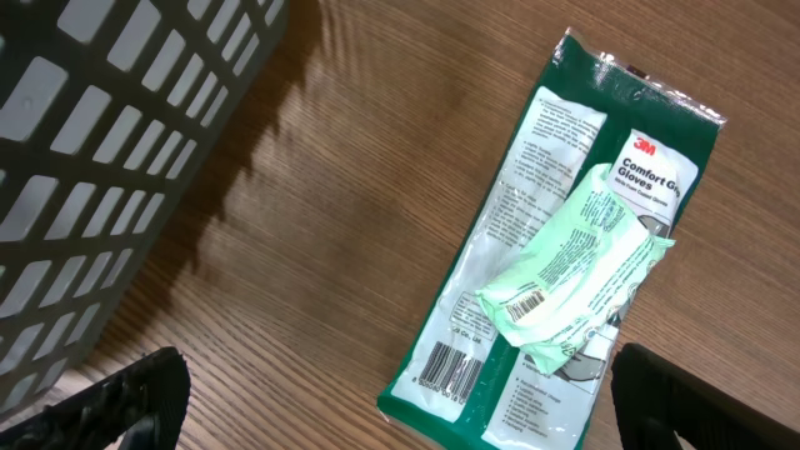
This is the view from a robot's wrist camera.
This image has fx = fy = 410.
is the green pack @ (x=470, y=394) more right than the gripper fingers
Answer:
Yes.
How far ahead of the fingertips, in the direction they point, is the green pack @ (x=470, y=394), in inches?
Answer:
Approx. 4.8in.
